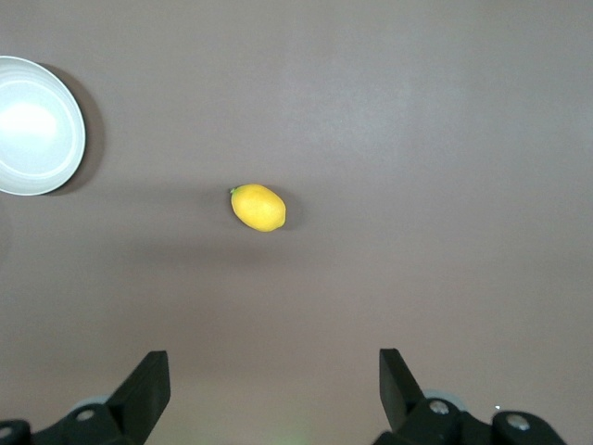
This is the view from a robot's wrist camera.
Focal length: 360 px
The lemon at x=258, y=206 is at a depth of 20.5 inches.
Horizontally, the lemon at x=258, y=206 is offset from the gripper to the left.
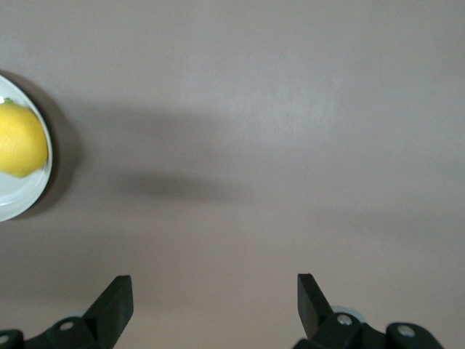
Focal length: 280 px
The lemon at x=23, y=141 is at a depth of 12.6 inches.
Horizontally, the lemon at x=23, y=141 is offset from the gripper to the left.
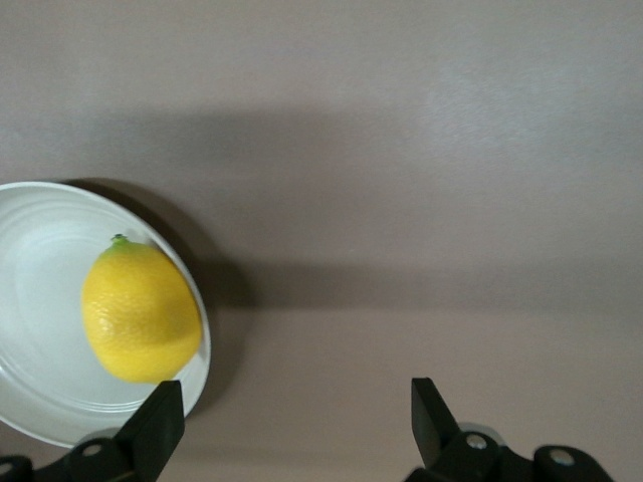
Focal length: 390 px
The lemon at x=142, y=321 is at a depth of 8.9 inches.
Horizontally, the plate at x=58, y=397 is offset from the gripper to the left.
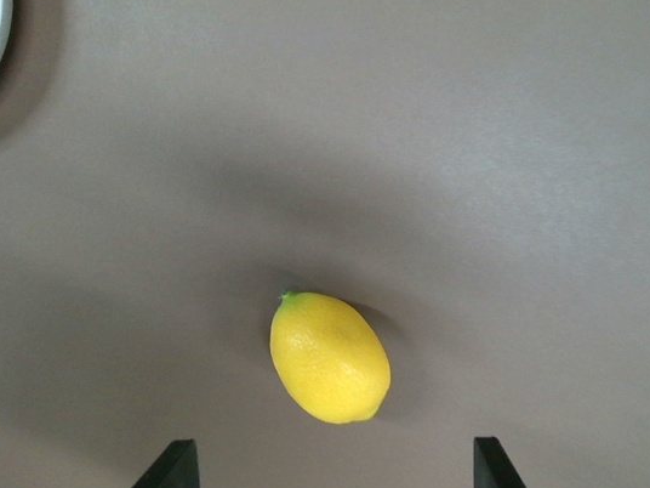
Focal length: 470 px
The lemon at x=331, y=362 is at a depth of 10.7 inches.
